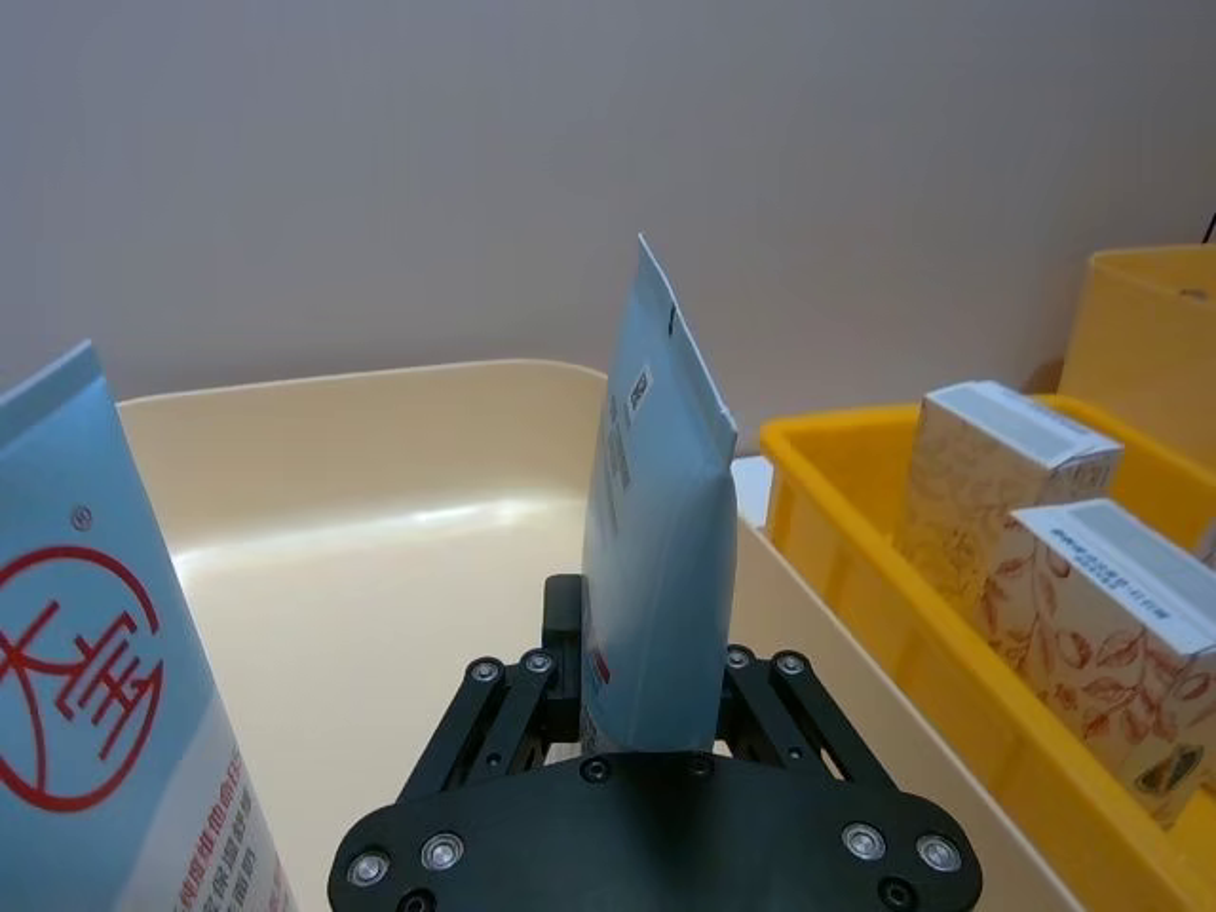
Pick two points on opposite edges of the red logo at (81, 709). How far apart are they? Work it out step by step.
Physical size ≈ 3.7 cm
Edge pixels: (81, 548), (81, 810)
Apparent size = 810 − 548 = 262 px
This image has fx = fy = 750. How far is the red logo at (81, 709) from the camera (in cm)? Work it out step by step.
Distance from the camera = focal length × physical size / apparent size = 750 × 3.7 / 262 = 10.6 cm
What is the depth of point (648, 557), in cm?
12.3
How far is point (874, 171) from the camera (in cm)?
38.8
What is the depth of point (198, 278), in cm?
31.5
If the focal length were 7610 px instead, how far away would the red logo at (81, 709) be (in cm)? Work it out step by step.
Distance from the camera = focal length × physical size / apparent size = 7610 × 3.7 / 262 = 107.5 cm
